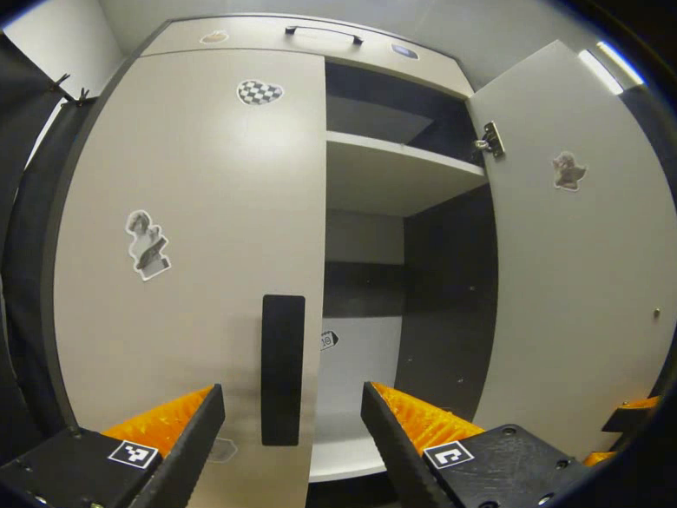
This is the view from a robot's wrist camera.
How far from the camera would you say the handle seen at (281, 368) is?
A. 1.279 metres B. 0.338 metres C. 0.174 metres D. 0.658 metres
C. 0.174 metres
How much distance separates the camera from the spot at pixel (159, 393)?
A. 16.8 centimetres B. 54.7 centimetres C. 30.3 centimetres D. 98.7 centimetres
A. 16.8 centimetres
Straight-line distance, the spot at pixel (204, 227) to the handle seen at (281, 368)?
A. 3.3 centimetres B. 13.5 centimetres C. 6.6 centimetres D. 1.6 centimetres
B. 13.5 centimetres
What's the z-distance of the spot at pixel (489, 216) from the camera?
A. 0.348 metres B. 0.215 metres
A. 0.348 metres
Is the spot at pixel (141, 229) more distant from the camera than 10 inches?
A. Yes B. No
B. No
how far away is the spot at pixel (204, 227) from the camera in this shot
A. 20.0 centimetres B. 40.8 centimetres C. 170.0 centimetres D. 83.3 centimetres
A. 20.0 centimetres
